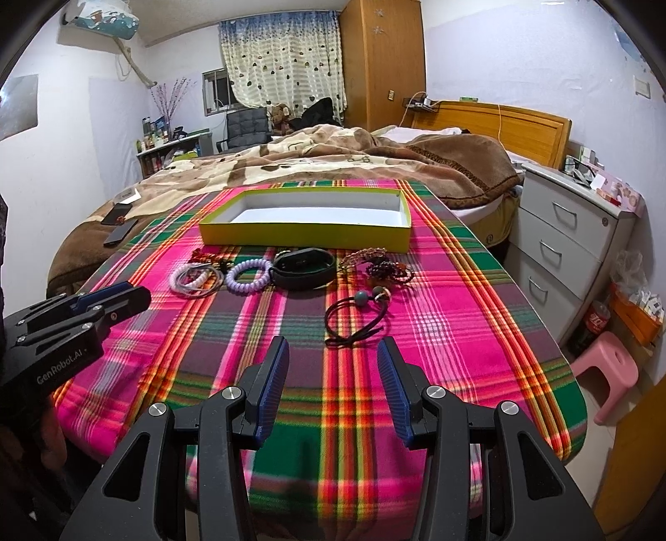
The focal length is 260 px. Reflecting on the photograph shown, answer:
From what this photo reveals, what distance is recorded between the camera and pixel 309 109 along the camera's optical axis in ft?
7.519

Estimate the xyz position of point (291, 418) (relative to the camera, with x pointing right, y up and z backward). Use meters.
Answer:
(-0.024, -0.086, -0.140)

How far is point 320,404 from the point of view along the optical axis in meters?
0.148

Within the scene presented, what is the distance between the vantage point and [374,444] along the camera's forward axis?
0.124 m

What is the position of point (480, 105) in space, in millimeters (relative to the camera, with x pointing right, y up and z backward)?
(917, 1065, -1098)

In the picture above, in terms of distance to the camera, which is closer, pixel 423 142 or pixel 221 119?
pixel 423 142

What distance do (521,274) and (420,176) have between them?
0.525 meters

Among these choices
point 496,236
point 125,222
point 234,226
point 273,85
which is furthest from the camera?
point 273,85

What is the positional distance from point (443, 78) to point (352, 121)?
3.440 ft

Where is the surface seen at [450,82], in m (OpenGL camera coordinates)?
(0.903, 1.493, -1.352)

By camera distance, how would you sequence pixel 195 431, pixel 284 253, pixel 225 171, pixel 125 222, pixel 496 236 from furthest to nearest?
pixel 225 171 → pixel 496 236 → pixel 125 222 → pixel 284 253 → pixel 195 431

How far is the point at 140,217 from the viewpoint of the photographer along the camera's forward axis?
2.188ft

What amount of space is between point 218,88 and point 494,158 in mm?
2790

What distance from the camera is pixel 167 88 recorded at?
177.6 cm

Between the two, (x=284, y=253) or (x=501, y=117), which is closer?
(x=284, y=253)

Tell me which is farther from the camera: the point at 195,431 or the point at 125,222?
the point at 125,222

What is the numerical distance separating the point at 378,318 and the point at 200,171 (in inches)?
46.40

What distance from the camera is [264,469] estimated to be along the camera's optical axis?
0.111 metres

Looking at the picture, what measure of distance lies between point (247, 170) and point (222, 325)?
0.904 m

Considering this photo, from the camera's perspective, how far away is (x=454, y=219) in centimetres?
37.6

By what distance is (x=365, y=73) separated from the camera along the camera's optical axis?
5.233 ft

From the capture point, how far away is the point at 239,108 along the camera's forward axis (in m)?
2.189

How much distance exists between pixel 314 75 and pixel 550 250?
2747 millimetres
